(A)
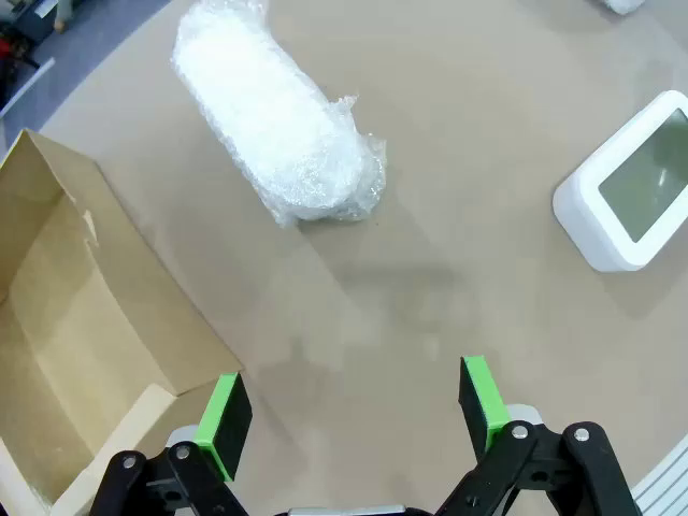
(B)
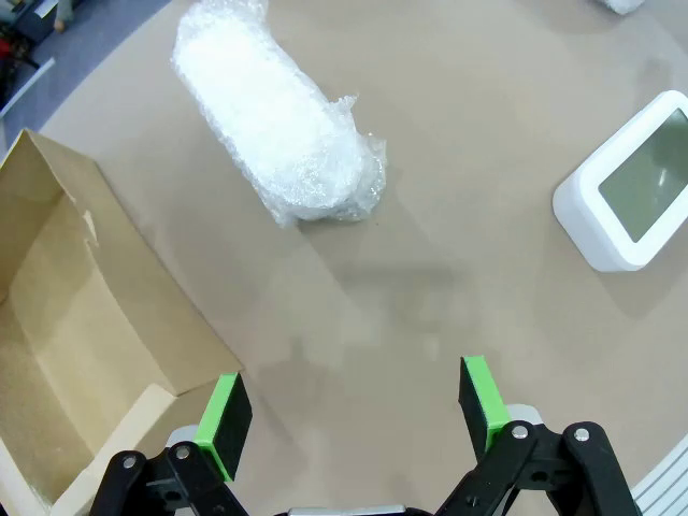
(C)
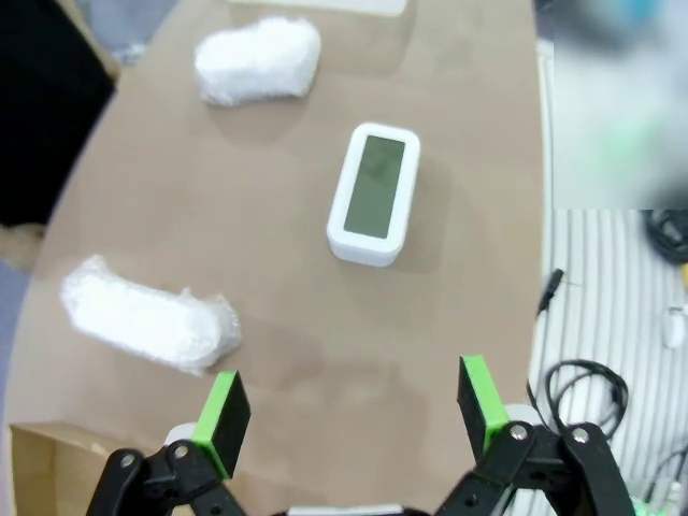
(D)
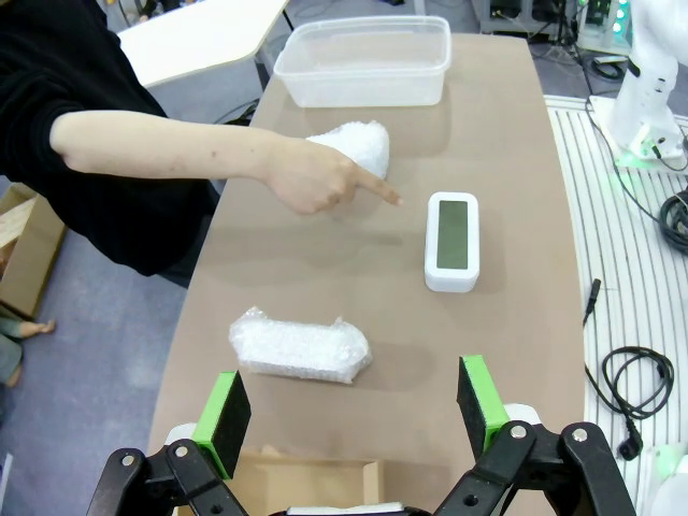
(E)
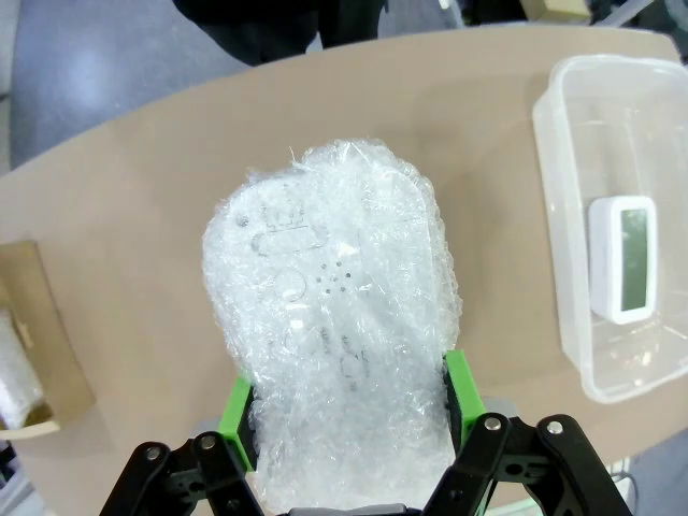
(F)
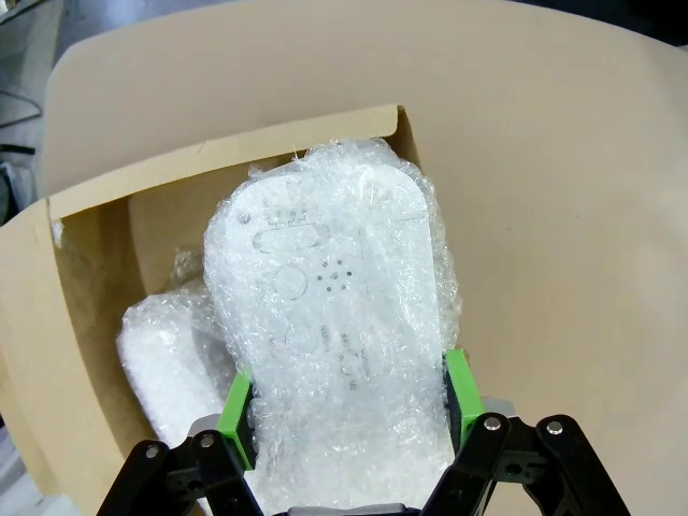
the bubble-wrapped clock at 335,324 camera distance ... 12.2 cm
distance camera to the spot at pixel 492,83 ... 23.3 cm
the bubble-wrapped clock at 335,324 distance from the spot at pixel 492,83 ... 20.7 cm
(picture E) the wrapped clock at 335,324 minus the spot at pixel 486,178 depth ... -26.0 cm
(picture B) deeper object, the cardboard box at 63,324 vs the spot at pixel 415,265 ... the cardboard box at 63,324
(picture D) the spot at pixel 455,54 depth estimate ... 76.3 cm
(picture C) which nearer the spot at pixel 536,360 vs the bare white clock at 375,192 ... the bare white clock at 375,192
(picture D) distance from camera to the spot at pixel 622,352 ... 53.7 cm
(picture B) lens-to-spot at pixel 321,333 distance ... 25.0 cm
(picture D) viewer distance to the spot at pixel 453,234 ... 51.0 cm
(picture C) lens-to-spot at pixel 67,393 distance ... 34.9 cm
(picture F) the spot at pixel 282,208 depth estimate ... 12.0 cm
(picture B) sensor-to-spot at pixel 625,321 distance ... 21.9 cm
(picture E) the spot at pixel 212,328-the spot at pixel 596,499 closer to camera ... the spot at pixel 596,499
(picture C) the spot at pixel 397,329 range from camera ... 37.0 cm
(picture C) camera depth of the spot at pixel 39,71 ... 39.7 cm
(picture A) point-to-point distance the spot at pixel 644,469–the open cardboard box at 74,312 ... 48.3 cm
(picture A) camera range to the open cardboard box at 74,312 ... 28.2 cm
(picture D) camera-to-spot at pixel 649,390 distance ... 50.2 cm
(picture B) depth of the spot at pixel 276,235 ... 26.2 cm
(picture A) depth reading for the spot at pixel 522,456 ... 8.1 cm
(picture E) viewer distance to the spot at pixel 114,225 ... 40.6 cm
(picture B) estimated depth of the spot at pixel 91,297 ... 28.1 cm
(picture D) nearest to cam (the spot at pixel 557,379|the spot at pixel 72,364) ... the spot at pixel 557,379
